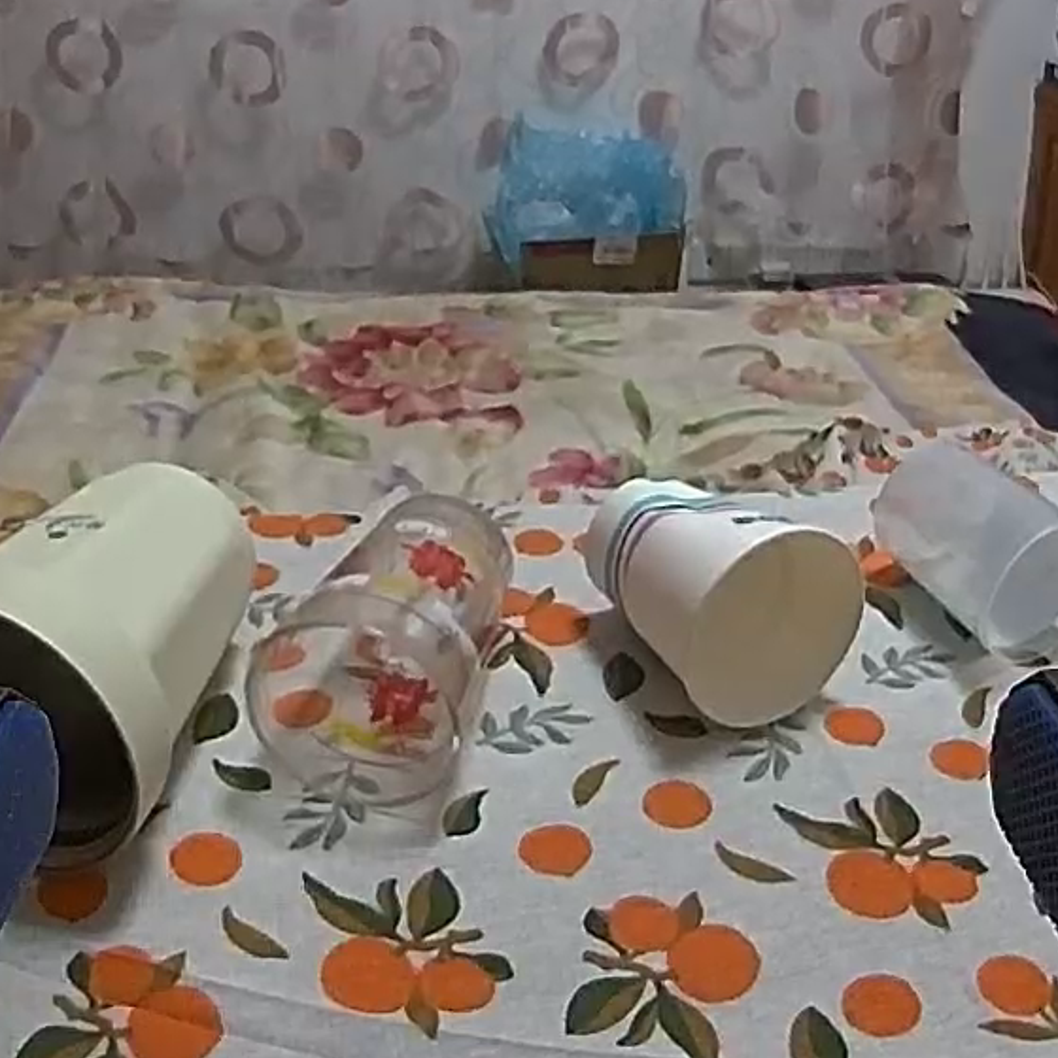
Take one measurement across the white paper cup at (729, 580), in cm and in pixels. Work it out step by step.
Physical span ≈ 6.2 cm
Endpoints: (648, 647), (800, 523)
Span in the image = √((800 − 648)² + (647 − 523)²) = 196 px
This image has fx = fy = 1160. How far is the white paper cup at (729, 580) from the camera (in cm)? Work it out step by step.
Depth = focal length × physical span / span in the image = 1160 × 6.2 / 196 = 36.7 cm
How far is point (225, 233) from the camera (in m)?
2.260
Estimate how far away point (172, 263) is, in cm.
226.6
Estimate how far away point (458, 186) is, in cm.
228.3
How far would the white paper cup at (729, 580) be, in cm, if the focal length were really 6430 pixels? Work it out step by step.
Depth = focal length × physical span / span in the image = 6430 × 6.2 / 196 = 203.4 cm
